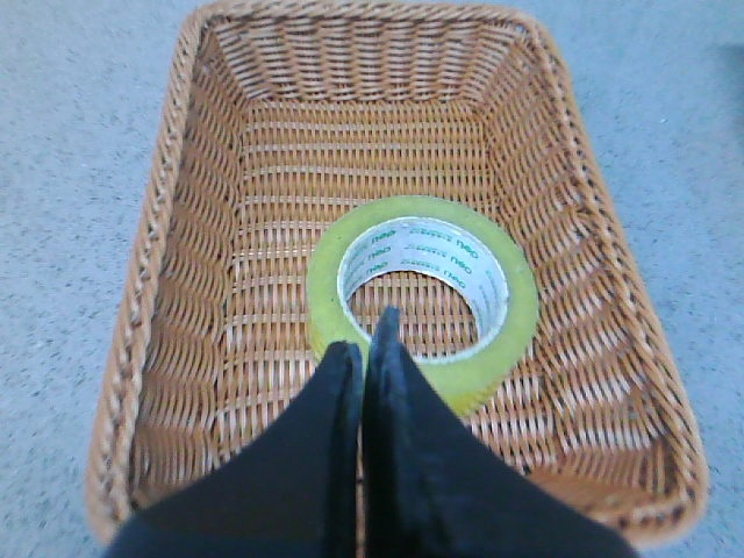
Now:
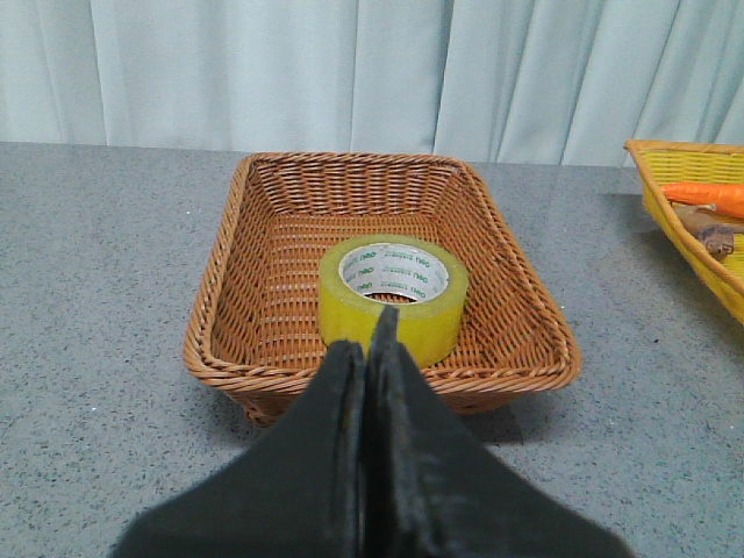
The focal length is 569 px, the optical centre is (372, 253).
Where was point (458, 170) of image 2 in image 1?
[526, 37]
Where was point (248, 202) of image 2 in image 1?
[201, 103]
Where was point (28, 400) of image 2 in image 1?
out of view
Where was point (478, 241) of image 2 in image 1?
[549, 182]
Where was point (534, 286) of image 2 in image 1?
[638, 310]
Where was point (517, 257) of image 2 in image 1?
[614, 243]
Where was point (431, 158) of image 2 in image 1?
[486, 13]
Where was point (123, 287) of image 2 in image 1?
[29, 247]
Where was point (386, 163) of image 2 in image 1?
[415, 20]
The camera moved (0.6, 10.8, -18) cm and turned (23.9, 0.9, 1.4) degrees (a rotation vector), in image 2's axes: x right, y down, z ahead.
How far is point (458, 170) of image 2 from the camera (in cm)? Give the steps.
Match in image 1: (526, 37)
Lens distortion: small
With the camera's turn undone = (526, 37) rotated by (-23.9, -0.9, -1.4) degrees = (505, 281)
Disparity in y = 281 - 170 = 111 px
Pixels from centre = 281 - 253 = 28 px
Depth = (focal length * move down - pixels from centre * move ahead) / disparity = (569 * 10.8 - 28 * (-18)) / 111 = (6145.2 - (-504)) / 111 = 6649.2 / 111 = 59.9 cm
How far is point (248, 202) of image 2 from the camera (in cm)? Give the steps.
Match in image 1: (201, 103)
Lens distortion: small
With the camera's turn undone = (201, 103) rotated by (-23.9, -0.9, -1.4) degrees = (194, 349)
Disparity in y = 349 - 202 = 147 px
Pixels from centre = 349 - 253 = 96 px
Depth = (focal length * move down - pixels from centre * move ahead) / disparity = (569 * 10.8 - 96 * (-18)) / 147 = (6145.2 - (-1728)) / 147 = 7873.2 / 147 = 53.6 cm
